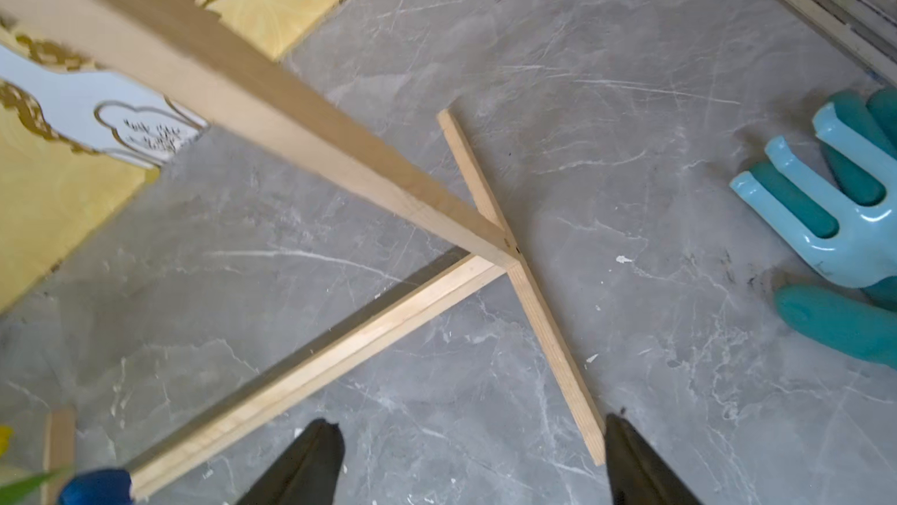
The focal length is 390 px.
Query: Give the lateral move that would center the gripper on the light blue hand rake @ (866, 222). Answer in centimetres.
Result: Should be 23.1 cm right.
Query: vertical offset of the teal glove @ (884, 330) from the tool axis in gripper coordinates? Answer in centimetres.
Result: It's 4.9 cm down.
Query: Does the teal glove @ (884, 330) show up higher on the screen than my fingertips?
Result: Yes.
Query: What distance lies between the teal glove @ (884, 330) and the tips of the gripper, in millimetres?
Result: 239 mm.
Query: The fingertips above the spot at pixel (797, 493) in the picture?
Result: Yes.
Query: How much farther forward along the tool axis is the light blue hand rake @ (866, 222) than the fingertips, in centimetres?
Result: Still 13.9 cm.
